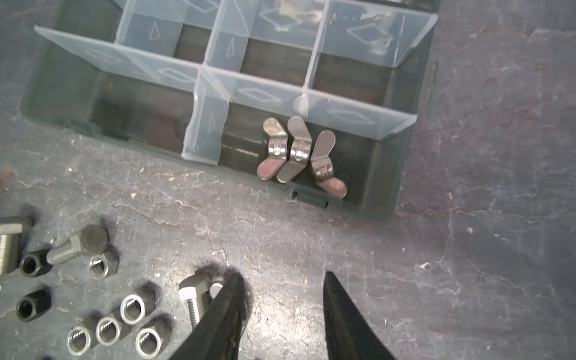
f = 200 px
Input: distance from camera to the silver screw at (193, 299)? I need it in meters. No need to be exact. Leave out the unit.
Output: 0.17
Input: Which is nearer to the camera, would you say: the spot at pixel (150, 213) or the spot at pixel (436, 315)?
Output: spot at pixel (436, 315)
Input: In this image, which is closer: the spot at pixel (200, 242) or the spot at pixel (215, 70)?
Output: spot at pixel (215, 70)
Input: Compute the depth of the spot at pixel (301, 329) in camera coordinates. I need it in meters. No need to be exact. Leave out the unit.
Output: 0.17
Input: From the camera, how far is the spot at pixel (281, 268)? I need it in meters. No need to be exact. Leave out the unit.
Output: 0.18
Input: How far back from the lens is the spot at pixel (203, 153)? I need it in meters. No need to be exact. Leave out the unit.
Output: 0.16
